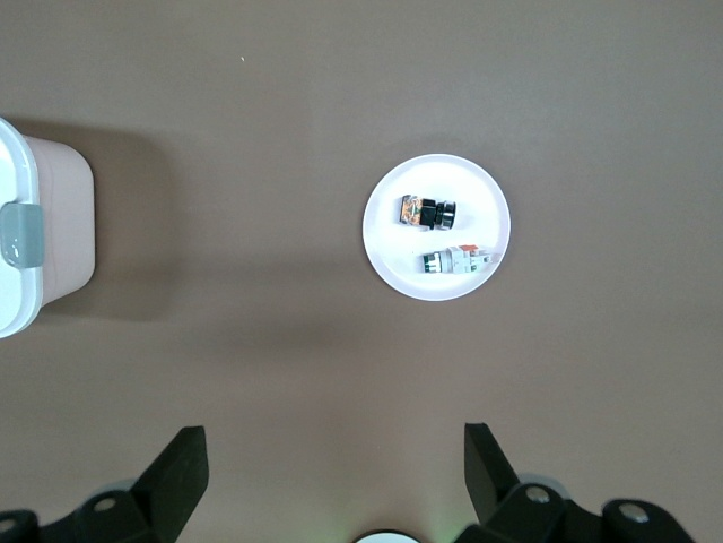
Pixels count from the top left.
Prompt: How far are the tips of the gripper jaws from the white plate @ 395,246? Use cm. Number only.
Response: 41.6

